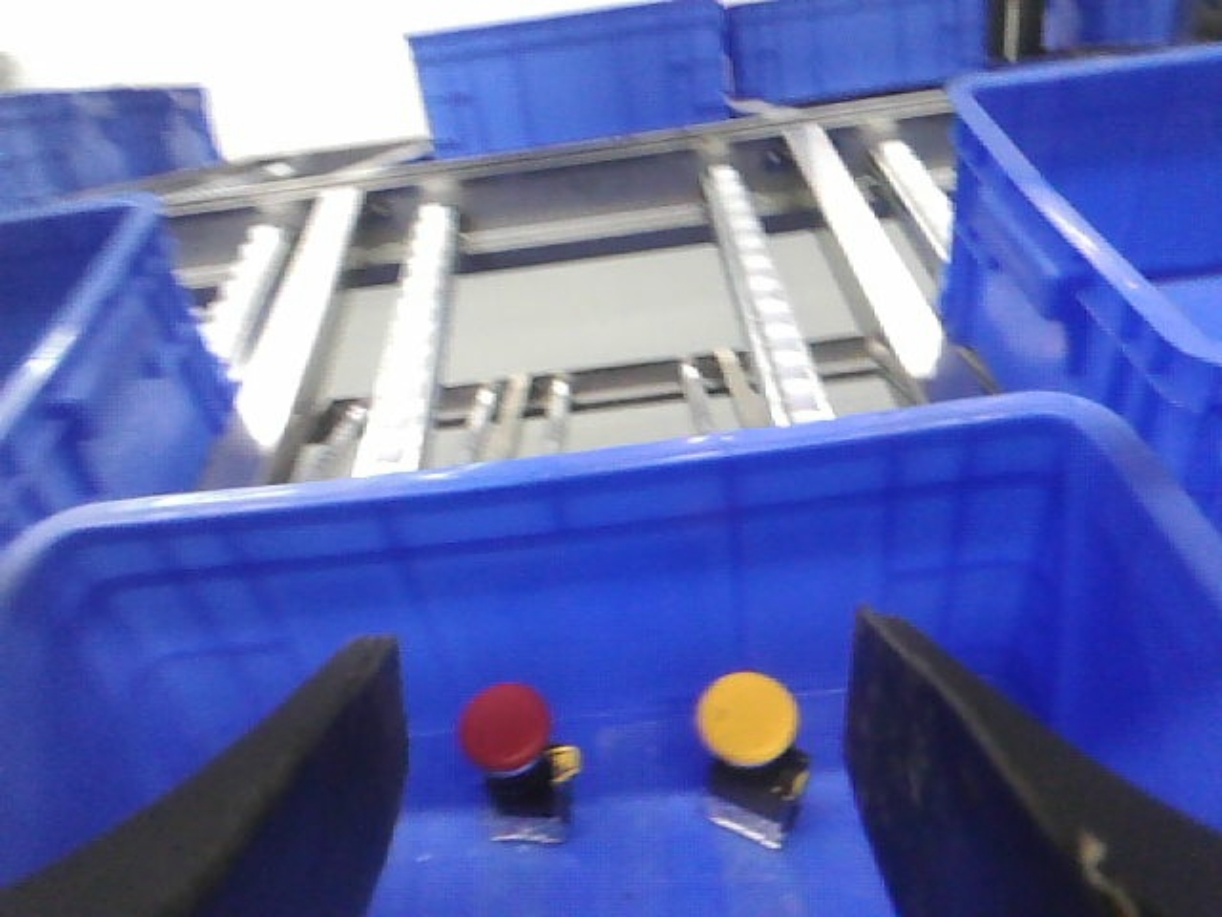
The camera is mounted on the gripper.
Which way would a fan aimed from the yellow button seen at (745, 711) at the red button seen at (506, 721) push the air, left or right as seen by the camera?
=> left
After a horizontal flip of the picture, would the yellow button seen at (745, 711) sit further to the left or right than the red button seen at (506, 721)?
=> left
